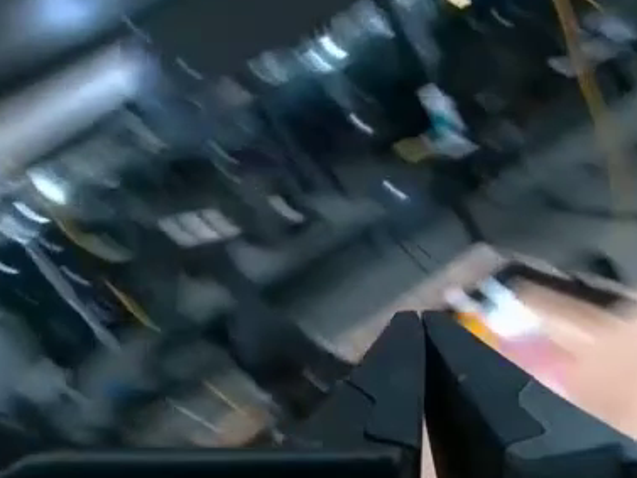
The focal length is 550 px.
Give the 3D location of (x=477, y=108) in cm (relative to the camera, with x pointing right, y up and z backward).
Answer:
(76.9, 62.6, -256.7)

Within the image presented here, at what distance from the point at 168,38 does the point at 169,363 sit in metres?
2.771

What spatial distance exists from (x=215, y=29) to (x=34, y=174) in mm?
1386

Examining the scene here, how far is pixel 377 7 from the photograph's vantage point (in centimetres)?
355.4

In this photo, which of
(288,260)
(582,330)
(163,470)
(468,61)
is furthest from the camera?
(468,61)

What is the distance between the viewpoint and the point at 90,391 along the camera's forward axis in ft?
4.017

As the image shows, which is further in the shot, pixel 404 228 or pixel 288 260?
pixel 404 228

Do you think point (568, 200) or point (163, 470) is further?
point (568, 200)

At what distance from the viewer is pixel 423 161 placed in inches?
147.50

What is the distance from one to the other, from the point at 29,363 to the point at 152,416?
6.212 ft

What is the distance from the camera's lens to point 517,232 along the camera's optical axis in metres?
3.222

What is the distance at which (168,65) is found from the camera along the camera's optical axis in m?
3.432

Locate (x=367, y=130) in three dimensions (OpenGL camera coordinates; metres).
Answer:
(0.342, 0.728, -3.676)

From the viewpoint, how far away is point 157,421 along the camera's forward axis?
3.536 feet

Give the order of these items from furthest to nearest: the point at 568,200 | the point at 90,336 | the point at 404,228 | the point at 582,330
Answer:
1. the point at 404,228
2. the point at 90,336
3. the point at 568,200
4. the point at 582,330

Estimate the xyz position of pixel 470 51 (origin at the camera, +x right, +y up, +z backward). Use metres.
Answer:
(0.724, 0.887, -2.522)

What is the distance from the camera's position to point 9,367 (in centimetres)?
263.9

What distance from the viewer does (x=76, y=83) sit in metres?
3.376

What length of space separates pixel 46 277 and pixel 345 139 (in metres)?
2.029

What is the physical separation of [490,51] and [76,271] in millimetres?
2704

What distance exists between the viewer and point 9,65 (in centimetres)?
327.9

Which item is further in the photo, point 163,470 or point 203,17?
point 203,17

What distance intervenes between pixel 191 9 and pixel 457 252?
221.3 cm
